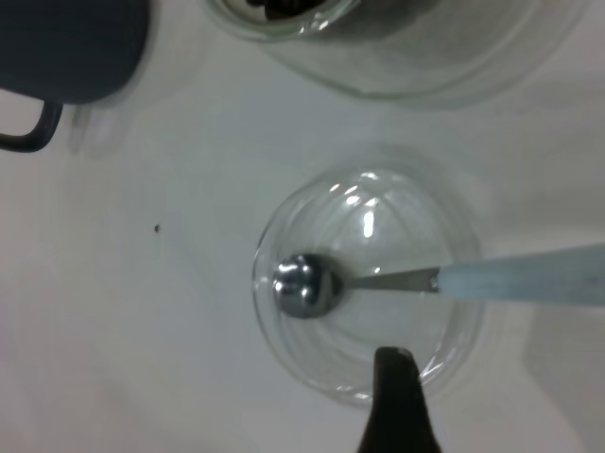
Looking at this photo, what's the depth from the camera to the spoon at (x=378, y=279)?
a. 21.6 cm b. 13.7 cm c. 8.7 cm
a. 21.6 cm
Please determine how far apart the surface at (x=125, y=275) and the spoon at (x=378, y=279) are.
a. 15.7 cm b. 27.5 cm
a. 15.7 cm
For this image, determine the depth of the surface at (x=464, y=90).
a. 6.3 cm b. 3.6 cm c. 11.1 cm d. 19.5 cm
d. 19.5 cm
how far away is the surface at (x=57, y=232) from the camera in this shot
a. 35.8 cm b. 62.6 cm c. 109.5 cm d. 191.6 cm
a. 35.8 cm
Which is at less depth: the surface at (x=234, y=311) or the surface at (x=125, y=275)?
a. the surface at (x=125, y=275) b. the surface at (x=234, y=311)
b. the surface at (x=234, y=311)
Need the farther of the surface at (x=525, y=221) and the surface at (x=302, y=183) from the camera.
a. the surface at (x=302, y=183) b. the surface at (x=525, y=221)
a. the surface at (x=302, y=183)
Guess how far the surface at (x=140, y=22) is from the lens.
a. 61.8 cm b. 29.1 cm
b. 29.1 cm
